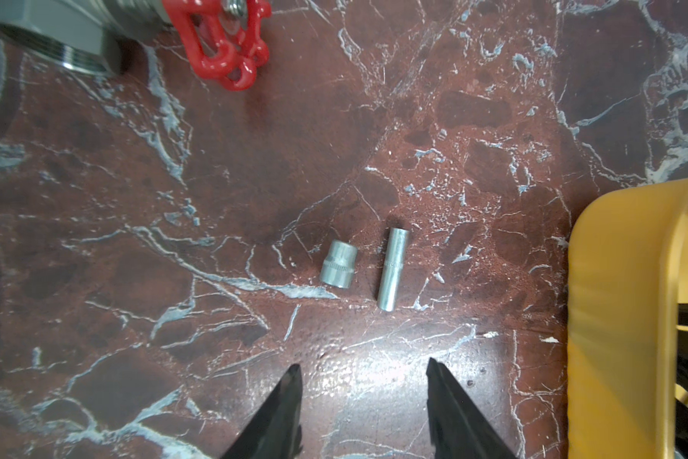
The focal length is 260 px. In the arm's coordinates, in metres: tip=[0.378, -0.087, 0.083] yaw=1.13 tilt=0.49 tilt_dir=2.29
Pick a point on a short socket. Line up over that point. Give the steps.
Short socket: pixel (337, 270)
Spot straight below the gripper: (344, 313)
Error right in the picture: about -0.006 m
Error up in the picture: about 0.028 m
Picture right, in the arm's axes = (cos(yaw), sin(yaw)) = (cos(1.13), sin(1.13)) = (0.427, 0.904)
Picture up, in the arm's axes = (-sin(yaw), cos(yaw)) = (-0.904, 0.427)
Move = error right * picture right + error up * picture up = -0.006 * (0.427, 0.904) + 0.028 * (-0.904, 0.427) = (-0.028, 0.007) m
New position = tip + move = (0.378, -0.087) + (-0.028, 0.007) = (0.350, -0.080) m
Distance to move = sqrt((-0.028)^2 + 0.007^2) = 0.029 m
Lined up already (within 0.02 m)? 0.029 >= 0.02, so no
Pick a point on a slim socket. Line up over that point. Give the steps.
Slim socket: pixel (398, 235)
Spot straight below the gripper: (344, 313)
Error right in the picture: about 0.031 m
Error up in the picture: about 0.046 m
Picture right, in the arm's axes = (cos(yaw), sin(yaw)) = (cos(1.13), sin(1.13)) = (0.427, 0.904)
Picture up, in the arm's axes = (-sin(yaw), cos(yaw)) = (-0.904, 0.427)
Move = error right * picture right + error up * picture up = 0.031 * (0.427, 0.904) + 0.046 * (-0.904, 0.427) = (-0.028, 0.048) m
New position = tip + move = (0.378, -0.087) + (-0.028, 0.048) = (0.350, -0.039) m
Distance to move = sqrt((-0.028)^2 + 0.048^2) = 0.056 m
Lined up already (within 0.02 m)? 0.056 >= 0.02, so no
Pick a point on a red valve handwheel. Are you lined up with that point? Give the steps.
Red valve handwheel: pixel (223, 62)
Spot straight below the gripper: (344, 313)
Error right in the picture: about -0.055 m
Error up in the picture: about 0.114 m
Picture right, in the arm's axes = (cos(yaw), sin(yaw)) = (cos(1.13), sin(1.13)) = (0.427, 0.904)
Picture up, in the arm's axes = (-sin(yaw), cos(yaw)) = (-0.904, 0.427)
Move = error right * picture right + error up * picture up = -0.055 * (0.427, 0.904) + 0.114 * (-0.904, 0.427) = (-0.127, -0.001) m
New position = tip + move = (0.378, -0.087) + (-0.127, -0.001) = (0.251, -0.088) m
Distance to move = sqrt((-0.127)^2 + (-0.001)^2) = 0.127 m
Lined up (within 0.02 m)? 0.127 >= 0.02, so no
